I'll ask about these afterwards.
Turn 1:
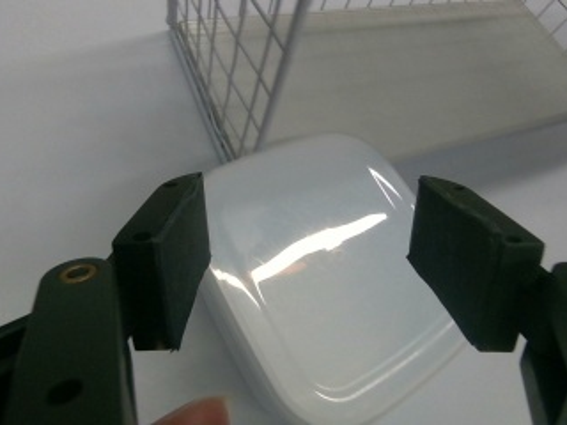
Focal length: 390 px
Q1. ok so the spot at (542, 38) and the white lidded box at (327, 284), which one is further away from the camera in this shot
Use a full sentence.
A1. Depth comparison of the spot at (542, 38) and the white lidded box at (327, 284): the farther is the spot at (542, 38).

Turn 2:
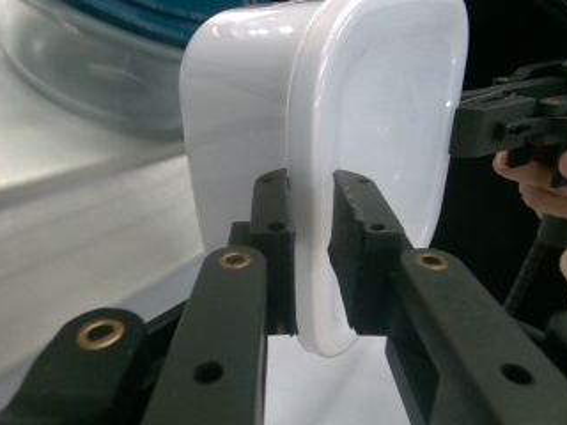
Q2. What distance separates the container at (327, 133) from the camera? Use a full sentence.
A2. The camera is separated from the container at (327, 133) by 4.4 inches.

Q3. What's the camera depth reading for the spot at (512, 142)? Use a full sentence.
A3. Judging by eye, the spot at (512, 142) is 7.1 inches from the camera.

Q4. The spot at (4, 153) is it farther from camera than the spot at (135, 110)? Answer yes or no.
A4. No

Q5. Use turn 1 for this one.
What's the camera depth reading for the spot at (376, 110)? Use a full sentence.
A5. The range from the camera to the spot at (376, 110) is 11.6 inches.

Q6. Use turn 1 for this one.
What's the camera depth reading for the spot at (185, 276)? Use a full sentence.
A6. The estimated depth of the spot at (185, 276) from the camera is 3.6 inches.

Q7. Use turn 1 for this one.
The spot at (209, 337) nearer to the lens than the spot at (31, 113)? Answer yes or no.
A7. Yes

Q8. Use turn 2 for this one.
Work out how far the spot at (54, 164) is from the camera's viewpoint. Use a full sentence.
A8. The picture puts the spot at (54, 164) at a depth of 15.7 inches.

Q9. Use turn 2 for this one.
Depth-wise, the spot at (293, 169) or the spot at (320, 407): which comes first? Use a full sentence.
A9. Comparing the spot at (293, 169) with the spot at (320, 407), the nearer to the camera is the spot at (293, 169).

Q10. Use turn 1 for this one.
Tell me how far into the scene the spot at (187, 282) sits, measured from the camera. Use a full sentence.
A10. Looking through the camera, the spot at (187, 282) is about 3.6 inches away.

